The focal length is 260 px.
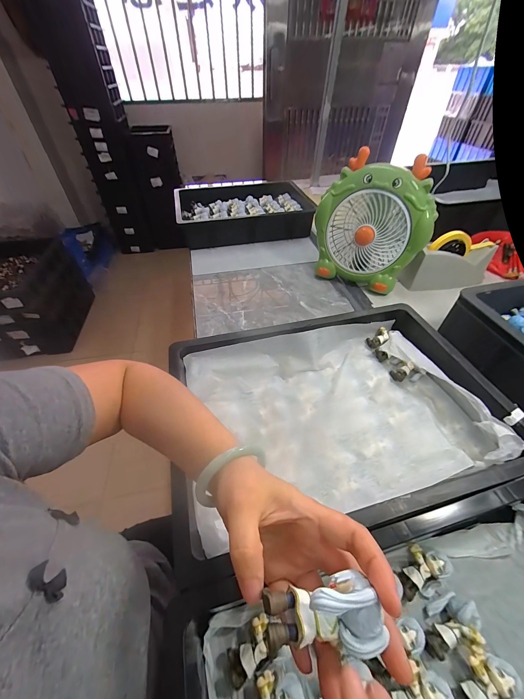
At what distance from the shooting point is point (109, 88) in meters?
1.534

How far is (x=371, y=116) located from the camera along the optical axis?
188.6 cm

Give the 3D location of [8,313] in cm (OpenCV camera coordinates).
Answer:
(-120.8, -17.1, 125.8)

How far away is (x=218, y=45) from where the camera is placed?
1840 mm

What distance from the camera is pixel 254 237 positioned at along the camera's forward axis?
0.849m

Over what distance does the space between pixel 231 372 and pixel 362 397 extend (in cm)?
21.9

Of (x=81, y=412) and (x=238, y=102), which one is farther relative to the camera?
(x=238, y=102)

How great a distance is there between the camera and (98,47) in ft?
4.516

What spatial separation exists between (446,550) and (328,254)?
0.598 m

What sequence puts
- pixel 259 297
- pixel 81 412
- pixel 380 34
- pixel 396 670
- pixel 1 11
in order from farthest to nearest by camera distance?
pixel 380 34 → pixel 1 11 → pixel 259 297 → pixel 81 412 → pixel 396 670

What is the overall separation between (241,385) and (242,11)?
242.2cm

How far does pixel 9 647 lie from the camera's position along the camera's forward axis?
13.9cm

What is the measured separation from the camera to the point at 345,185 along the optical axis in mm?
572

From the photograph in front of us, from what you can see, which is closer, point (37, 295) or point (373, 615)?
point (373, 615)

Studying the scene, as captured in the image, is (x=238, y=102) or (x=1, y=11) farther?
(x=238, y=102)

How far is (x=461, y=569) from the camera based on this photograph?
0.300 metres

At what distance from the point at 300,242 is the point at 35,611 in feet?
2.989

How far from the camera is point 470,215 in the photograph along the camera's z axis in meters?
0.819

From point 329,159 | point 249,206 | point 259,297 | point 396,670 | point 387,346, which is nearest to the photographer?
point 396,670

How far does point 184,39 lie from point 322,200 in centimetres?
188.6

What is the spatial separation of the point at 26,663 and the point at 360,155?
75.8cm

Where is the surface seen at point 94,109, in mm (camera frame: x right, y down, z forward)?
(-968, -1389, 1525)

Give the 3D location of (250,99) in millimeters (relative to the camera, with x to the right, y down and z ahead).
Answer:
(-85, -1801, 1901)
